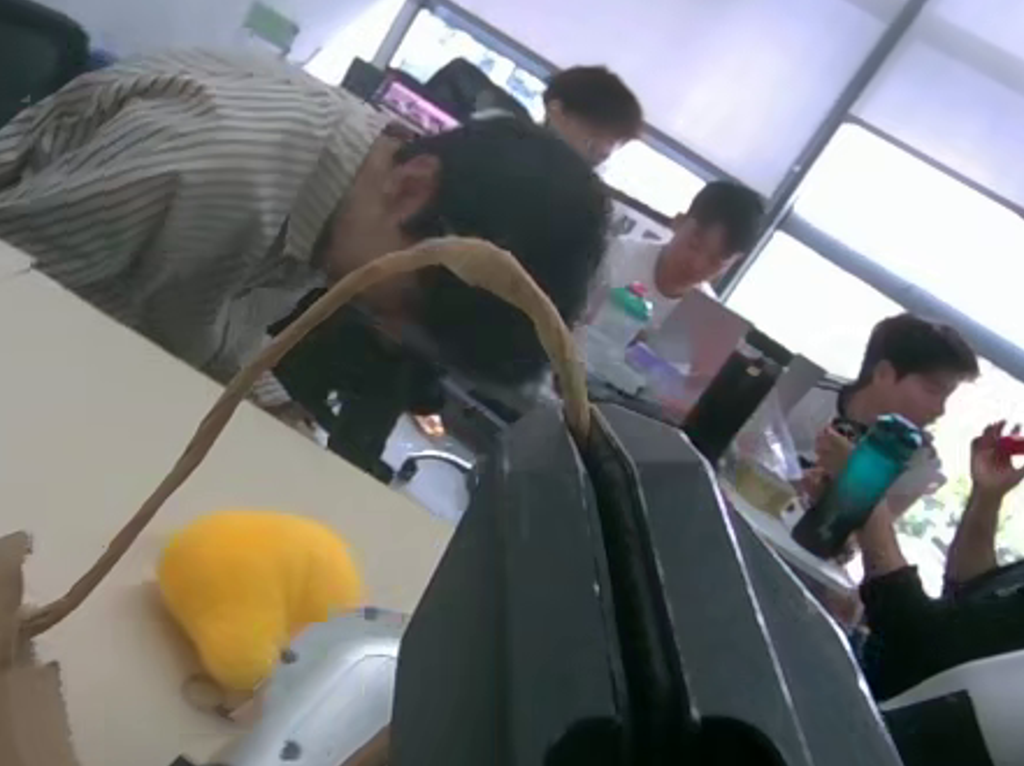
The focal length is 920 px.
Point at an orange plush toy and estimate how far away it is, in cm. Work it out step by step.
Position in the image: (247, 581)
Edge pixels: (188, 632), (322, 525)
Apparent span = sqrt((322 - 188)^2 + (632 - 525)^2) = 171 px
Actual span ≈ 8.7 cm
Distance = focal length * actual span / apparent span = 920 * 8.7 / 171 = 46.8 cm
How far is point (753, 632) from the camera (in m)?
0.062
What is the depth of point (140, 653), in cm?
40.5
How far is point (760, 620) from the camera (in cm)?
6.3
